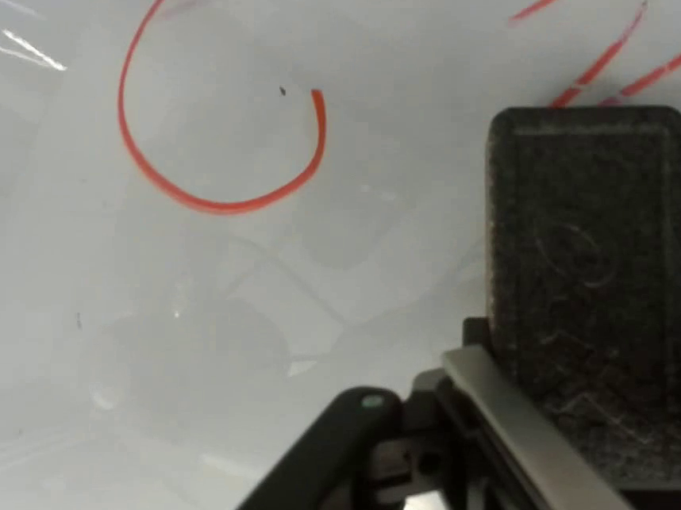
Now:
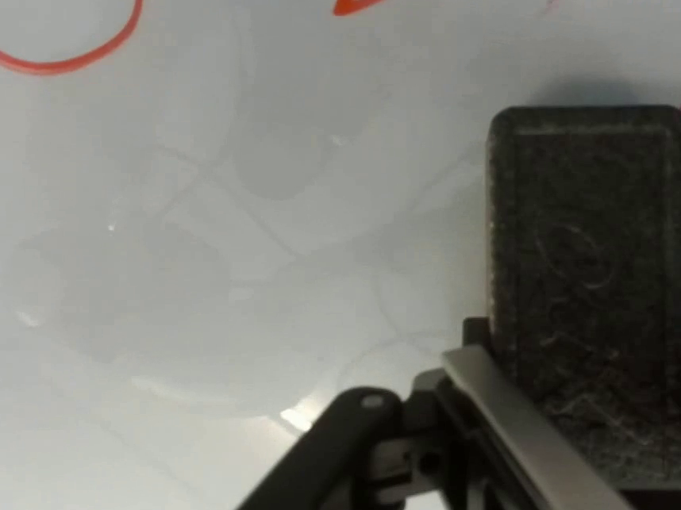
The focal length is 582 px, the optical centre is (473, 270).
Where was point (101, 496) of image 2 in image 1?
out of view
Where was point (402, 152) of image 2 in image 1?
hidden
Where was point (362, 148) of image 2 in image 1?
hidden
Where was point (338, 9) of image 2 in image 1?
hidden
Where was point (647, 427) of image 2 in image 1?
moved
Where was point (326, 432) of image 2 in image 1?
on the gripper
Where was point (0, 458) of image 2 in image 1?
out of view
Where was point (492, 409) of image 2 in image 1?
on the gripper
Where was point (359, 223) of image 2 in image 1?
hidden
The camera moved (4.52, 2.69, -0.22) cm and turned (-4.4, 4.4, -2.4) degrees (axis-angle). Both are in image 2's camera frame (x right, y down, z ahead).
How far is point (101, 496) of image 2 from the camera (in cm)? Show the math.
Match in image 1: out of view, so can't triangulate
Estimated depth ~ 21.6 cm
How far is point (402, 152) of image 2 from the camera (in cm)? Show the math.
Match in image 1: hidden, so can't triangulate
Estimated depth ~ 18.2 cm
